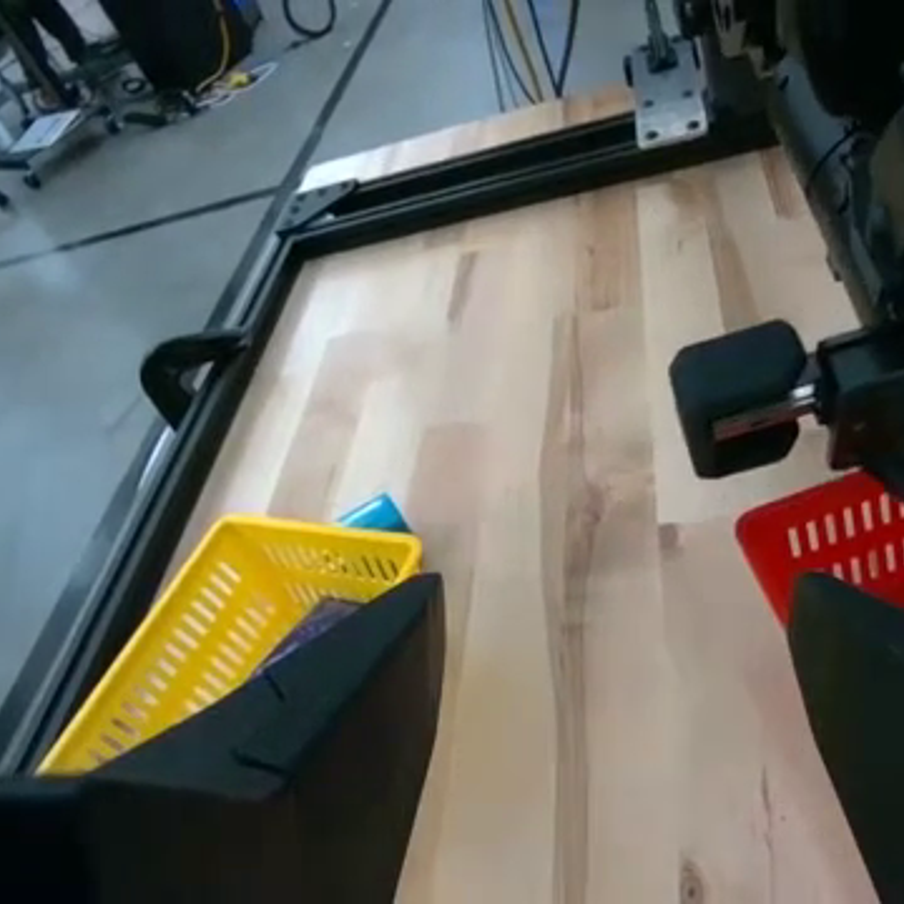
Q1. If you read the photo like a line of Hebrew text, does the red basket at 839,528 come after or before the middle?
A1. before

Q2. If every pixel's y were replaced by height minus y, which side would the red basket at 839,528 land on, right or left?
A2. right

